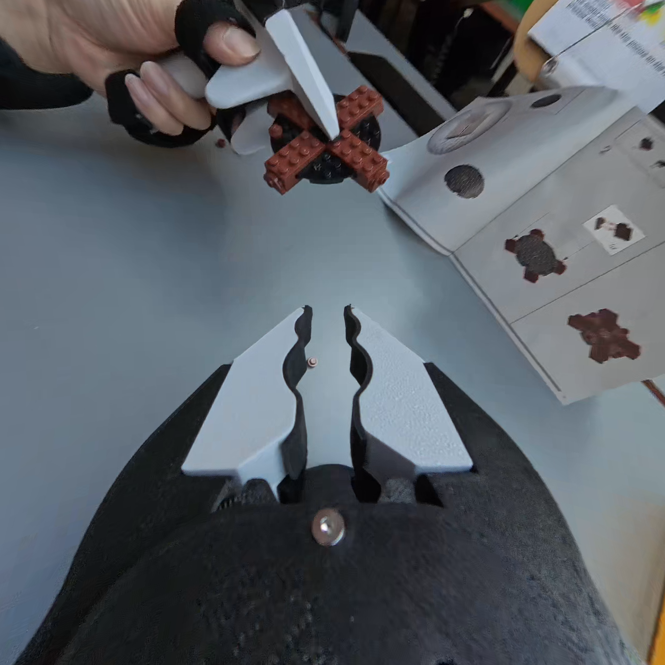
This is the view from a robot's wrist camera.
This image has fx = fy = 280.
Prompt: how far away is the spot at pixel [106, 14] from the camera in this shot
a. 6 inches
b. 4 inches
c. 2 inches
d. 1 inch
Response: a. 6 inches

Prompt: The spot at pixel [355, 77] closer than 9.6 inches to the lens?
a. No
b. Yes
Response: a. No

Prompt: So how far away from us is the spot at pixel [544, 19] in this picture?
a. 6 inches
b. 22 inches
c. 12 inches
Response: c. 12 inches

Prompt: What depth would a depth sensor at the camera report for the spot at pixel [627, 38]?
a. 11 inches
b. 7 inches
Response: a. 11 inches

